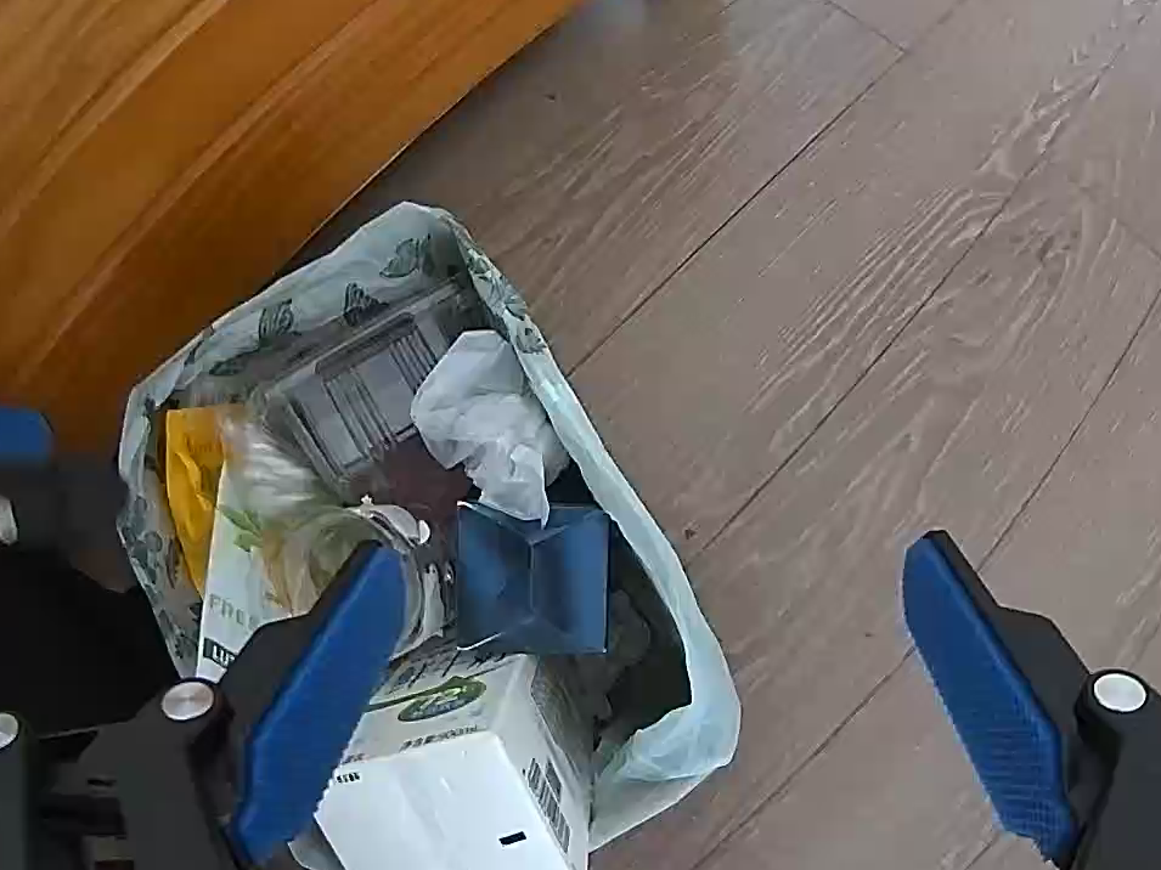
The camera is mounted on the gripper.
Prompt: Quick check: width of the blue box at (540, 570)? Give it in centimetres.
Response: 6.1cm

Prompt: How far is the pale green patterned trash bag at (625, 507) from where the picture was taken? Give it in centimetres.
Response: 25.8cm

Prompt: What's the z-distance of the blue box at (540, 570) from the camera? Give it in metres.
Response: 0.275m

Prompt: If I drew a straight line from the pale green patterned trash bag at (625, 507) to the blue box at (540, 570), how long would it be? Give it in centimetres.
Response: 4.8cm

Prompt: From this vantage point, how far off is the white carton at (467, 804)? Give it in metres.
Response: 0.188m

